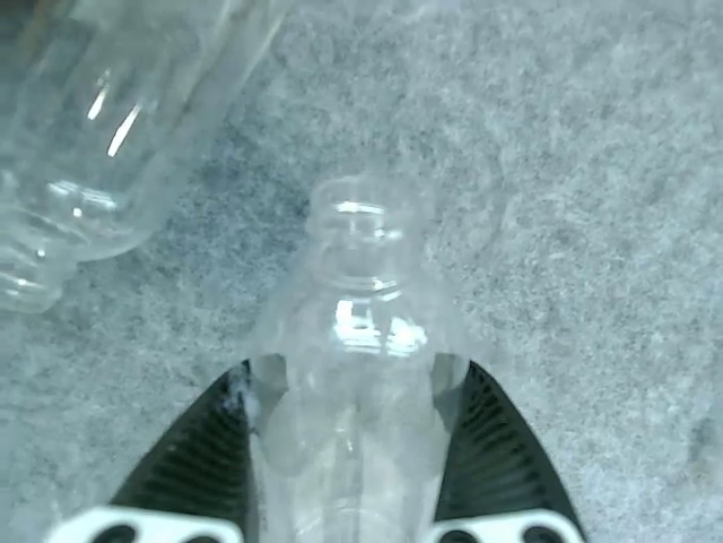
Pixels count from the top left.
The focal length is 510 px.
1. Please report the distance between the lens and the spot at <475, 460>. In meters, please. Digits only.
0.090
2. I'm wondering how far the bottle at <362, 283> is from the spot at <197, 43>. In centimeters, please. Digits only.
7.7
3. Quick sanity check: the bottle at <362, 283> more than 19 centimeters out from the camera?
No.
